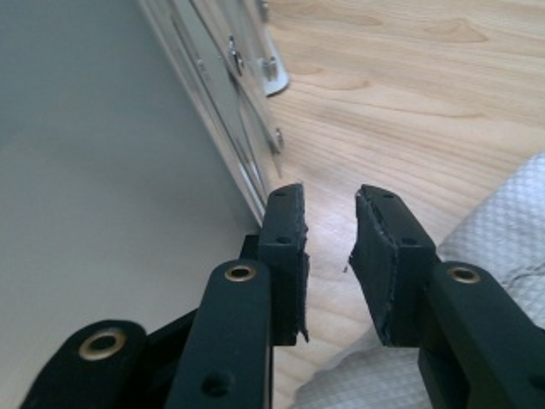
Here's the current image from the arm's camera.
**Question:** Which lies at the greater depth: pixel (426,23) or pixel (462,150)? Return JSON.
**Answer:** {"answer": "pixel (426,23)"}

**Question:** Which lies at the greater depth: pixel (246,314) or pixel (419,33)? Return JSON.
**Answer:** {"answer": "pixel (419,33)"}

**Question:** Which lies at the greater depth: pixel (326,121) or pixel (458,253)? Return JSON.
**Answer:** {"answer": "pixel (326,121)"}

